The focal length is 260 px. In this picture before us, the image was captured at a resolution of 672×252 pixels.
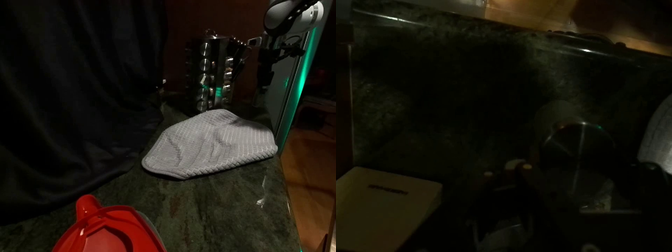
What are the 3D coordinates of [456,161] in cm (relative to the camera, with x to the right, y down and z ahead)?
(-5.7, 4.2, 31.3)

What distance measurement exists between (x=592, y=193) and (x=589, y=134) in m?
0.039

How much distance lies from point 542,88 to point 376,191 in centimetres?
20.2

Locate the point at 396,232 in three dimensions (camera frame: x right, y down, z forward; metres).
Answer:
(-0.094, 0.093, 0.233)

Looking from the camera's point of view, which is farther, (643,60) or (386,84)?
(386,84)

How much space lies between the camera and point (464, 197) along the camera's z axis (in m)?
0.102

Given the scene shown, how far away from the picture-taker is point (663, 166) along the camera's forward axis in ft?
0.870

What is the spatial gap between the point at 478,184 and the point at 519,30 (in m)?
0.191

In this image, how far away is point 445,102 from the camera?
291mm

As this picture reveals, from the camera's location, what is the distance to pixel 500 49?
26.3 cm

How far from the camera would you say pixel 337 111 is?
29.5 centimetres

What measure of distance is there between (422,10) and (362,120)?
5.68 inches

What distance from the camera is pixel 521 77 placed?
0.269 m

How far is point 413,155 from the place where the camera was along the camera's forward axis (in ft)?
1.047

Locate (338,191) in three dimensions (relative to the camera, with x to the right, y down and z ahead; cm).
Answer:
(-16.1, 6.4, 26.5)

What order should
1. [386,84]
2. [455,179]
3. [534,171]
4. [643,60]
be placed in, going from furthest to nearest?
1. [455,179]
2. [386,84]
3. [643,60]
4. [534,171]

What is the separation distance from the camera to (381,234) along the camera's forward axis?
22.8cm

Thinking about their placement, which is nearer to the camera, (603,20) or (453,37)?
(453,37)

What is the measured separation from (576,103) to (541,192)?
191 mm

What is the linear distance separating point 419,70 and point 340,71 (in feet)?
0.263

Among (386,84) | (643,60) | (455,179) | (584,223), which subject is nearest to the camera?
(584,223)

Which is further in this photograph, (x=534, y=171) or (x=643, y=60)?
(x=643, y=60)

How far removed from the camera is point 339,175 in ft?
1.030
